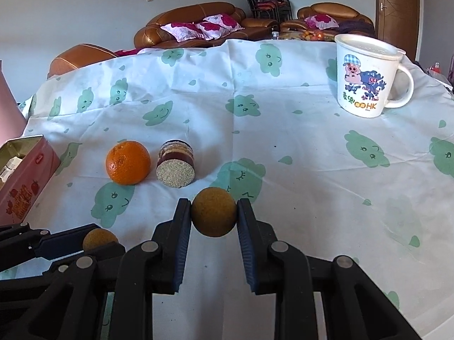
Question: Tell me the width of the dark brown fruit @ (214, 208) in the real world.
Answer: Maybe 24 mm.

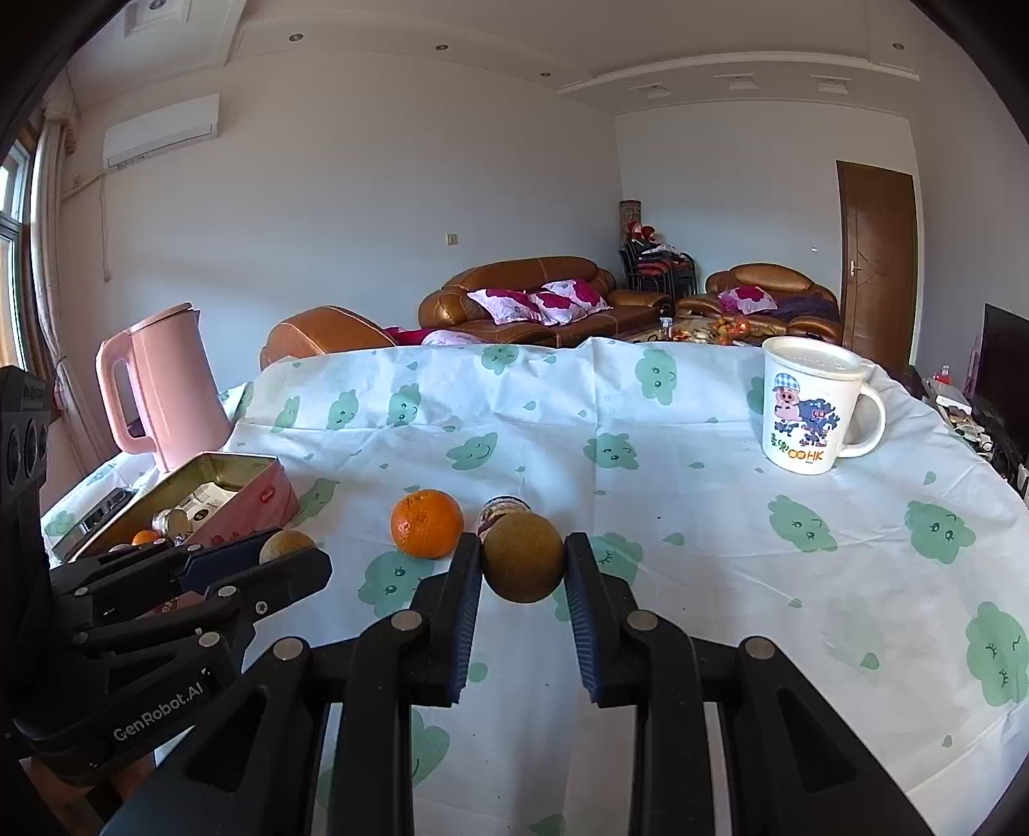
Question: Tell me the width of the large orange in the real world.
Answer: Maybe 45 mm.

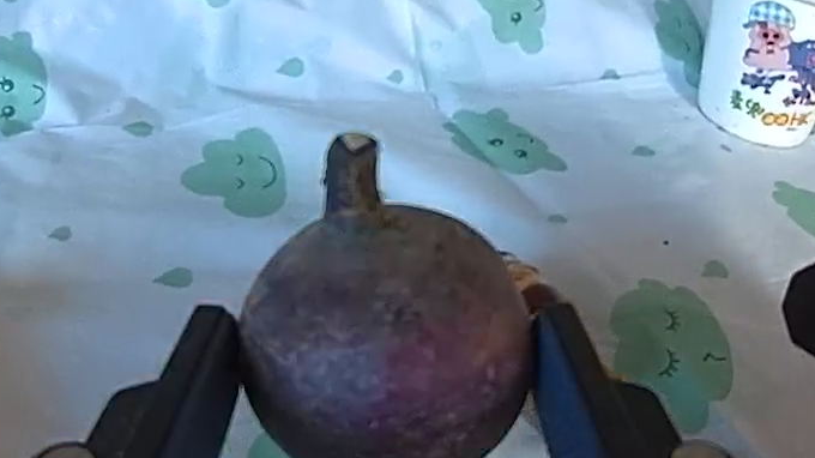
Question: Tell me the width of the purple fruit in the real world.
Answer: Maybe 44 mm.

